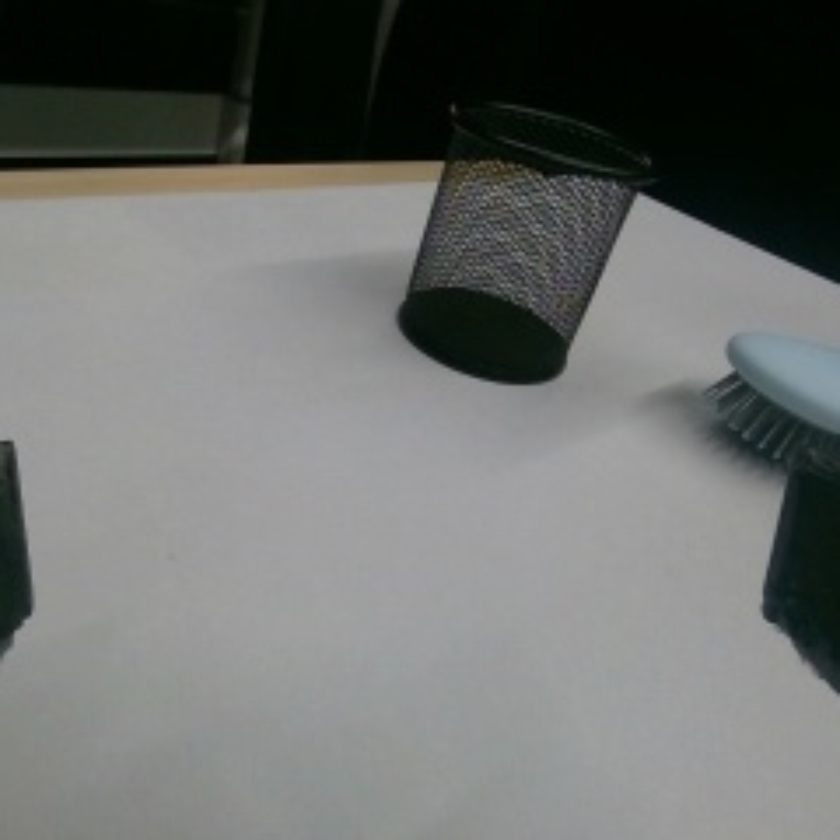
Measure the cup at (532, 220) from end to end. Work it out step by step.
True span ≈ 12.3 cm
Edge pixels: (490, 379), (560, 115)
Span in pixels = √((560 - 490)² + (379 - 115)²) = 273 px
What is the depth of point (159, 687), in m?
0.18
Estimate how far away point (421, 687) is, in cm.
19.8
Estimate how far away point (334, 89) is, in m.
2.00
